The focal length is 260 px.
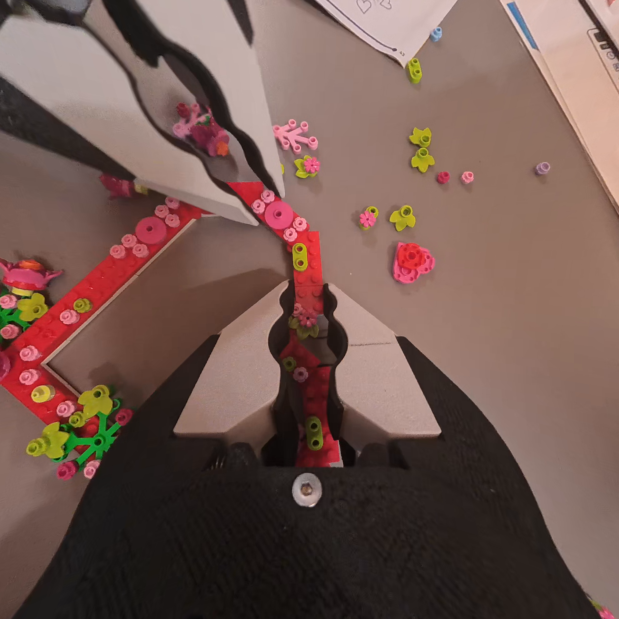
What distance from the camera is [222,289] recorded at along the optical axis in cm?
15.1

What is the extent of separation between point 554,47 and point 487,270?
182mm

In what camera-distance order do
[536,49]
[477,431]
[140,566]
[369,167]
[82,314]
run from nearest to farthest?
[140,566] < [477,431] < [82,314] < [369,167] < [536,49]

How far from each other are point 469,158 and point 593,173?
8.9cm

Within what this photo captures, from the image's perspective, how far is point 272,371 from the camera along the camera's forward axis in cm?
8.1

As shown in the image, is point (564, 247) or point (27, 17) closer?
point (27, 17)

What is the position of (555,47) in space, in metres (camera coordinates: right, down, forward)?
(0.181, -0.193, 0.191)

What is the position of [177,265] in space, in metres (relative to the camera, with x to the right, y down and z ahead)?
(-0.077, -0.026, 0.151)

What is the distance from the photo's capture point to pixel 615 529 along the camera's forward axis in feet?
0.484

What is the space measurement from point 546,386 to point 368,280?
125 millimetres

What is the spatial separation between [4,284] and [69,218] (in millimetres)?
48

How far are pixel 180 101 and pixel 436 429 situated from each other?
222 mm

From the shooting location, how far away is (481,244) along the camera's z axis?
0.167 m

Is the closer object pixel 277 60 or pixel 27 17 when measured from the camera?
pixel 27 17

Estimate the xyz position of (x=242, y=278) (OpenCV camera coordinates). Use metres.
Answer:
(-0.040, -0.019, 0.153)

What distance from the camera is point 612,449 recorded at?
0.154 metres

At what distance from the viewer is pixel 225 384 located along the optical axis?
0.253 ft

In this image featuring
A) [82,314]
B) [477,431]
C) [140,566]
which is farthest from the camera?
[82,314]

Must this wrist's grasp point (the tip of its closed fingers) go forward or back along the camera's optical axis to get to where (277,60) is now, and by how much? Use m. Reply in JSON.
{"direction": "forward", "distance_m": 0.021}

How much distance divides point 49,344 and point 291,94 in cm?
20.5

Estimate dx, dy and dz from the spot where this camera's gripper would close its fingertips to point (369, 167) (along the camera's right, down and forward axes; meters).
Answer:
(0.040, -0.079, 0.015)

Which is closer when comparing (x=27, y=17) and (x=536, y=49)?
(x=27, y=17)

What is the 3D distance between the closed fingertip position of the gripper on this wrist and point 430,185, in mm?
106

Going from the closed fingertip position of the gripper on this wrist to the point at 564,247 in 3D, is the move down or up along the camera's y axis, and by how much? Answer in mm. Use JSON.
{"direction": "up", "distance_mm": 27}

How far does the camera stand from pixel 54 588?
0.042 metres

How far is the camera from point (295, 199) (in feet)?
0.532

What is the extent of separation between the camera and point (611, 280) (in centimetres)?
16.9
